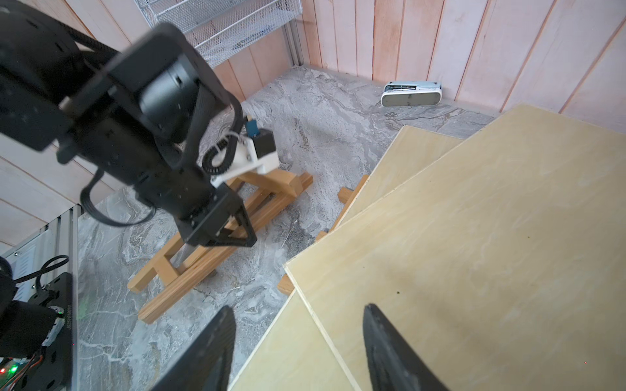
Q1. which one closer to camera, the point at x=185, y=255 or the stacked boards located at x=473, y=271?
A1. The stacked boards located at x=473, y=271 is nearer.

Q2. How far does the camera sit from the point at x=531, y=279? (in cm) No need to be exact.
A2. 19 centimetres or so.

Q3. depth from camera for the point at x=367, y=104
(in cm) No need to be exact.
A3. I'd estimate 49 centimetres.

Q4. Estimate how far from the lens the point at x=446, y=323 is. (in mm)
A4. It's roughly 176 millimetres from the lens.

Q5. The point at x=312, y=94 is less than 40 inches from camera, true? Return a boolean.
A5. True

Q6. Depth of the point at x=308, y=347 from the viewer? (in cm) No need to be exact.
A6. Approximately 18 centimetres.

